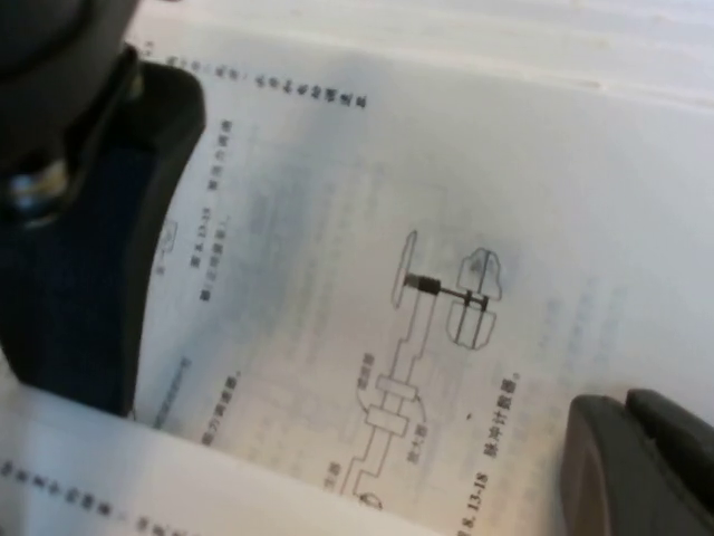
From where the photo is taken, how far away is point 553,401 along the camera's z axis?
0.391 ft

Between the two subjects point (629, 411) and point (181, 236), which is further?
point (181, 236)

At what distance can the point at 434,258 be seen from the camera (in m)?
0.128

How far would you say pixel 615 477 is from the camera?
3.29 inches

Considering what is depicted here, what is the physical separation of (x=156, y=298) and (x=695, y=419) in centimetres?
10.2

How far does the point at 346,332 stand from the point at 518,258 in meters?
0.035

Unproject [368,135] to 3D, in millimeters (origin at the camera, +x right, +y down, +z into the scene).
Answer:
(3, -28, 135)

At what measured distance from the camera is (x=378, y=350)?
0.418 ft

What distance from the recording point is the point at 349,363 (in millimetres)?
128

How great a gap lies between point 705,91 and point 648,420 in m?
0.062

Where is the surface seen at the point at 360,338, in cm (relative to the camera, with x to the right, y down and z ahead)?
(0.1, 1.2, 12.9)

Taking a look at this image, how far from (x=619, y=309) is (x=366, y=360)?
46mm

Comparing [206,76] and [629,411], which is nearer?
[629,411]

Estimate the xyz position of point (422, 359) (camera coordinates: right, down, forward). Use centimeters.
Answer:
(1.3, 1.5, 12.5)

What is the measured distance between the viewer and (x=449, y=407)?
12.2 centimetres

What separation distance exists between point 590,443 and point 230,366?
0.228 ft

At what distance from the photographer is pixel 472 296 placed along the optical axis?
0.125m

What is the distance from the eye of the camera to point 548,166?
0.409 feet

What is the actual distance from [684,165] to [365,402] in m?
0.071

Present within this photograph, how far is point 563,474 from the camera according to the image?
115 mm
